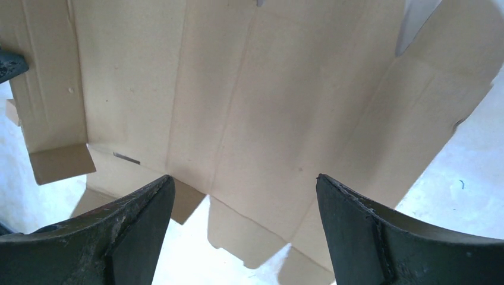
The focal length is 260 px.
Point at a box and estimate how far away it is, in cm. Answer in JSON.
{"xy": [240, 97], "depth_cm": 21.4}
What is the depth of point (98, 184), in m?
0.313
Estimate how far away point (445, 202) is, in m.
0.176
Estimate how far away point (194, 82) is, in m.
0.221
